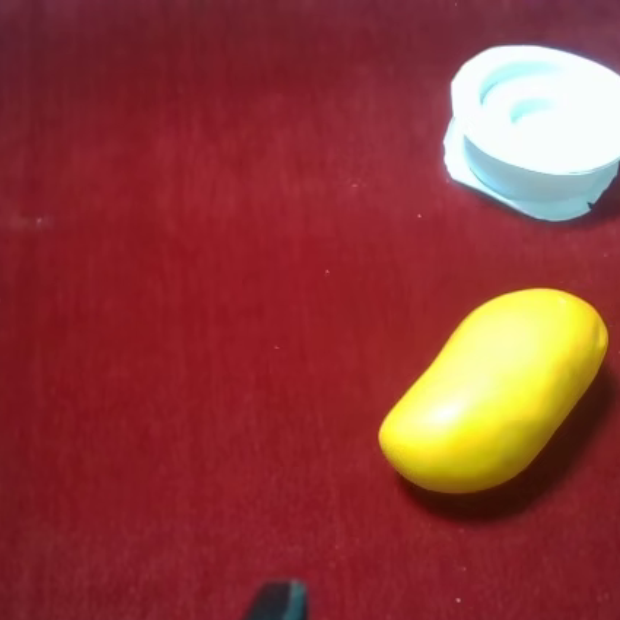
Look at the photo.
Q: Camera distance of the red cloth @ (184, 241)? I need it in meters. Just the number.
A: 0.395
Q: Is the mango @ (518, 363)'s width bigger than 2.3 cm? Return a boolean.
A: True
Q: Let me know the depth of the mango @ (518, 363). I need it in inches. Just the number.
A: 12.7
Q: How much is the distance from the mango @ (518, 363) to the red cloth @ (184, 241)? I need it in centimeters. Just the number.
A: 16.2
